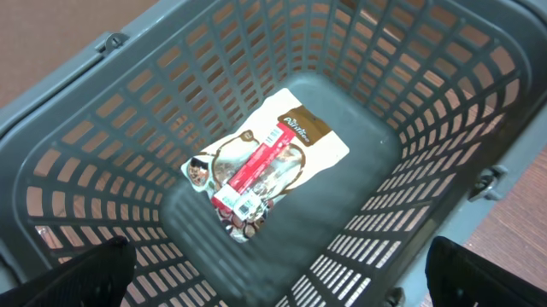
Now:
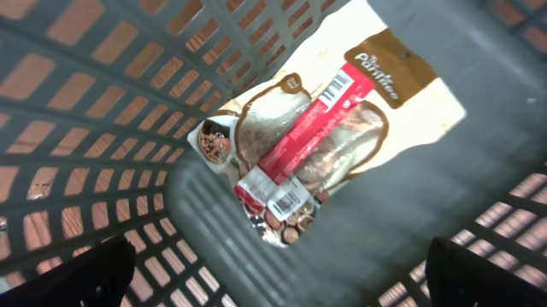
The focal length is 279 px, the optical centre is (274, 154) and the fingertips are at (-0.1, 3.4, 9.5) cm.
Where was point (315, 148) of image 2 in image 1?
[263, 172]
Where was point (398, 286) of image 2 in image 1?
[322, 257]
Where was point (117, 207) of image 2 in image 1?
[122, 214]
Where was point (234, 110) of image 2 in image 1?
[211, 152]
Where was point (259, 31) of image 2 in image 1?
[228, 104]
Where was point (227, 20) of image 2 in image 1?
[212, 96]
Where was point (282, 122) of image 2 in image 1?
[242, 157]
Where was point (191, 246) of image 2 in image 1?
[178, 247]
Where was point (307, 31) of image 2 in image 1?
[255, 106]
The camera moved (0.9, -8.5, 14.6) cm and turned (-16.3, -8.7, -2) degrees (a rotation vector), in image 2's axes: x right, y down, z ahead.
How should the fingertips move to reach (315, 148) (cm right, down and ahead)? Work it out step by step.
In image 1: (263, 172)
Lens distortion: small
Corrected for the turn = (263, 172) rotated by (16.3, 8.7, 2) degrees = (307, 92)
Parallax in y = 92 − 148 = -56 px
Pixels from centre = 92 − 154 = -62 px
Depth = (focal length × move down − pixels from centre × move ahead) / parallax = (279 × (-8.5) − (-62) × 14.6) / (-56) = (-2371.5 − (-905.2)) / (-56) = -1466.3 / (-56) = 26.2 cm
Right of the camera = (x − centre x) × depth / focal length = (315 − 274) × 26.2 / 279 = 3.9 cm
Down from the camera = (y − centre y) × depth / focal length = (148 − 154) × 26.2 / 279 = -0.6 cm
Offset = (right, down, depth) − fingertips = (3.9, -0.6, 26.2) − (-0.1, 3.4, 9.5) = (4.0, -4.0, 16.7) cm
Would closing now pinch that exact spot? no
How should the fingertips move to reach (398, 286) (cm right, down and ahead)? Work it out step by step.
In image 1: (322, 257)
Lens distortion: small
Corrected for the turn = (322, 257) rotated by (16.3, 8.7, 2) degrees = (361, 178)
Parallax in y = 178 − 286 = -108 px
Pixels from centre = 178 − 154 = 24 px
Depth = (focal length × move down − pixels from centre × move ahead) / parallax = (279 × (-8.5) − 24 × 14.6) / (-108) = (-2371.5 − 350.4) / (-108) = -2721.9 / (-108) = 25.2 cm
Right of the camera ≈ 11.4 cm
Down from the camera ≈ 12.2 cm
Offset = (right, down, depth) − fingertips = (11.4, 12.2, 25.2) − (-0.1, 3.4, 9.5) = (11.5, 8.8, 15.7) cm
Would closing now pinch that exact spot? no
